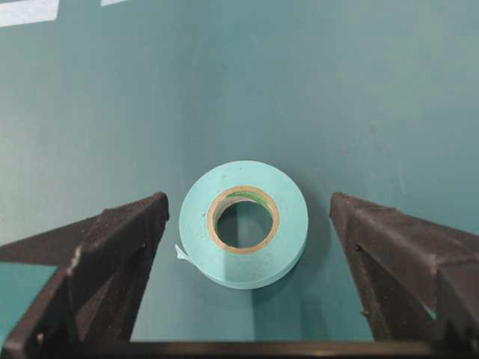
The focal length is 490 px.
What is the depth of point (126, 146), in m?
0.235
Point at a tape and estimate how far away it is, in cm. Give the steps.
Pixel: (257, 265)
Opposite edges: (235, 288), (251, 161)
Size in pixels = √((251 − 235)² + (288 − 161)²) = 128 px
Physical size ≈ 5.4 cm
Depth = focal length × physical size / size in pixels = 490 × 5.4 / 128 = 20.7 cm
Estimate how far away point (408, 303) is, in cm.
12.1
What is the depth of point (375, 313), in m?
0.121
